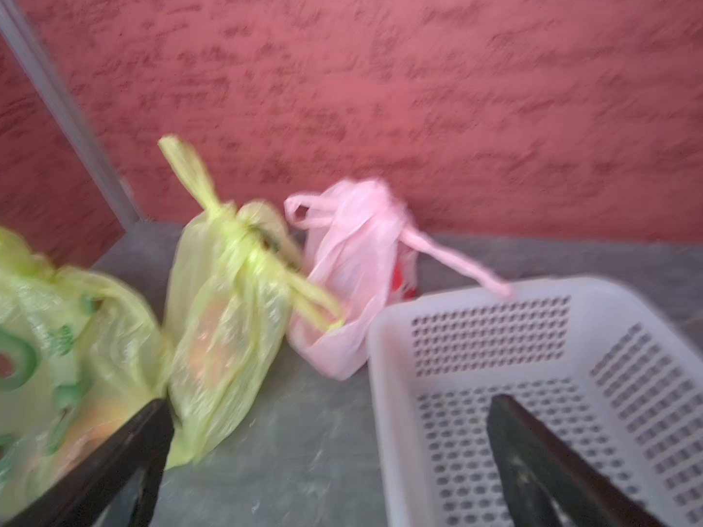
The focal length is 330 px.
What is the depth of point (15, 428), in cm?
33.2
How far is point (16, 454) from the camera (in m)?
0.33
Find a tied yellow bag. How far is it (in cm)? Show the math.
Pixel: (237, 287)
Edge pixels: (166, 301), (334, 298)
Span in pixels = √((334 − 166)² + (301 − 298)²) = 168 px
Physical span ≈ 19.2 cm
Depth = focal length × physical span ÷ span in pixels = 330 × 19.2 ÷ 168 = 37.7 cm
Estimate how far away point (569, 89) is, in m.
0.42
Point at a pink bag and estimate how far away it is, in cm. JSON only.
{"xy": [364, 236], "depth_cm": 37.2}
